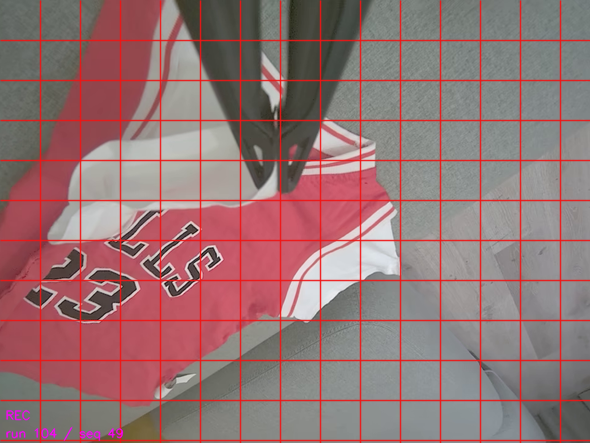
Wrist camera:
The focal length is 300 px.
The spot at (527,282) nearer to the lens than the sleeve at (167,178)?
No
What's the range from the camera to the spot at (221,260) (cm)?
It's about 25.5 cm away.
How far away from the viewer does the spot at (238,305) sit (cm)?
It's about 30.0 cm away.
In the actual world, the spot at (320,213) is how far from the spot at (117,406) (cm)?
Close to 41.8 cm.
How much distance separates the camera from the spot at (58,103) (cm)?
The camera is 16.1 cm from the spot at (58,103).
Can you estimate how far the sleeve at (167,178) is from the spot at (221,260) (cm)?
It comes to 14.7 cm.
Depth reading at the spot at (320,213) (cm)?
The camera is 24.0 cm from the spot at (320,213).
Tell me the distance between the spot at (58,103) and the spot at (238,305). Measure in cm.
My estimate is 22.2 cm.
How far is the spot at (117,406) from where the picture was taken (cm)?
41.1 cm, roughly.
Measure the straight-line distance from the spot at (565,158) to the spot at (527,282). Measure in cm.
It's about 54.2 cm.
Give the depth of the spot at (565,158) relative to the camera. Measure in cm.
Around 79.4 cm.
